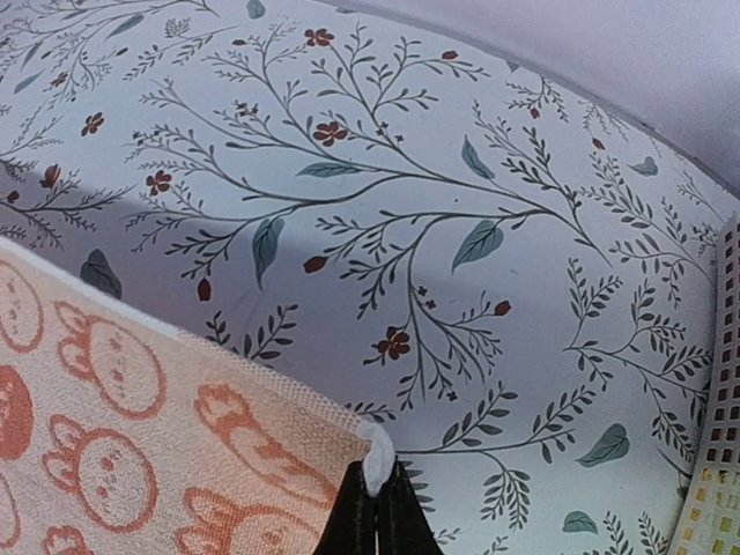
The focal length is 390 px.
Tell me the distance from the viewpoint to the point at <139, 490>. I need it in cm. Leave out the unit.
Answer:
12.2
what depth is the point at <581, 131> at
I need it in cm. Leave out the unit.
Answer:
20.1
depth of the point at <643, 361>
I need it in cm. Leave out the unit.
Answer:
16.5
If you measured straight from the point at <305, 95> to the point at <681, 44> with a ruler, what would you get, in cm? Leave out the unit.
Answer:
22.6
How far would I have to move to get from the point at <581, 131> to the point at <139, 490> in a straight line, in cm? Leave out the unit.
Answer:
28.7
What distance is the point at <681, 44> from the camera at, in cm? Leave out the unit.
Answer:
15.6
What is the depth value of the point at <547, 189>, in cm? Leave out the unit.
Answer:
18.7
